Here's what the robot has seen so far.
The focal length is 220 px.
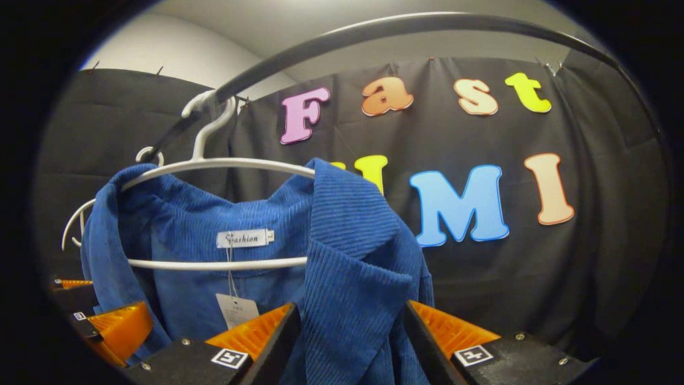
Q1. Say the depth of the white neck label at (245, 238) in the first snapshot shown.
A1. 170 millimetres

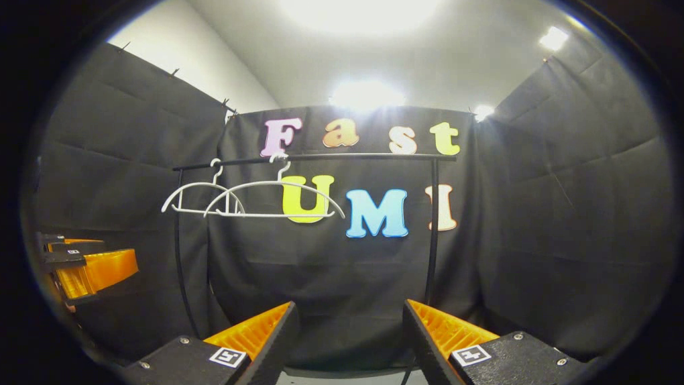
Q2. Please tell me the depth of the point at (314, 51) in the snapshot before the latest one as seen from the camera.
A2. 120 millimetres

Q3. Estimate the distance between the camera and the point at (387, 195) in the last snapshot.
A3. 1201 millimetres

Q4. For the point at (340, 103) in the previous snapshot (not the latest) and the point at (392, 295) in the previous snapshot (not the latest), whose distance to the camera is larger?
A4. the point at (340, 103) in the previous snapshot (not the latest)

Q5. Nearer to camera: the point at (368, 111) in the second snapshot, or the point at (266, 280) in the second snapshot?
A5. the point at (266, 280) in the second snapshot

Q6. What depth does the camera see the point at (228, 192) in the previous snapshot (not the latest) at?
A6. 1048 millimetres

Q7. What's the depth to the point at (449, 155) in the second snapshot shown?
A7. 1207 millimetres

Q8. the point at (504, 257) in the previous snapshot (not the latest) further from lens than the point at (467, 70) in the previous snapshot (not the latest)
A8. no

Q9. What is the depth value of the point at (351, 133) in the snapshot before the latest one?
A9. 886 millimetres

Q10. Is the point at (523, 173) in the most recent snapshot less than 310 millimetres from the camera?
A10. no

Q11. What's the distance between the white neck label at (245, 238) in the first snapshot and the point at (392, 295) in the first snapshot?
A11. 133 millimetres

